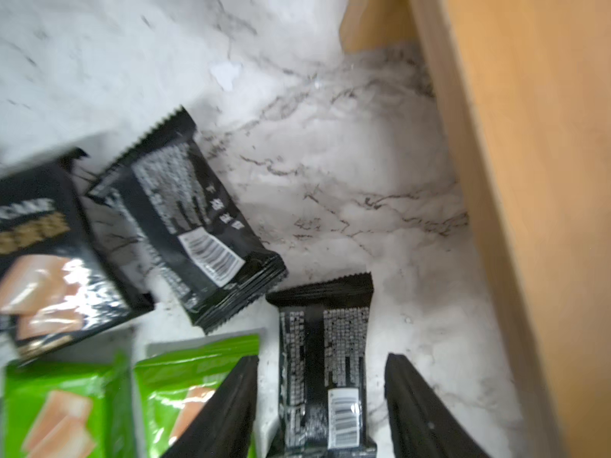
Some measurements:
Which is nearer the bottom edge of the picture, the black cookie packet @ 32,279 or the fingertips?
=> The fingertips.
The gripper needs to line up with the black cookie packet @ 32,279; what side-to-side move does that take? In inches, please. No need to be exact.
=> 4 to the left
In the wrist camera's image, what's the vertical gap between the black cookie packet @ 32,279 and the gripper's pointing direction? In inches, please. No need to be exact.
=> 1 up
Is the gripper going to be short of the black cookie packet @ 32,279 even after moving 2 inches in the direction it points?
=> No.
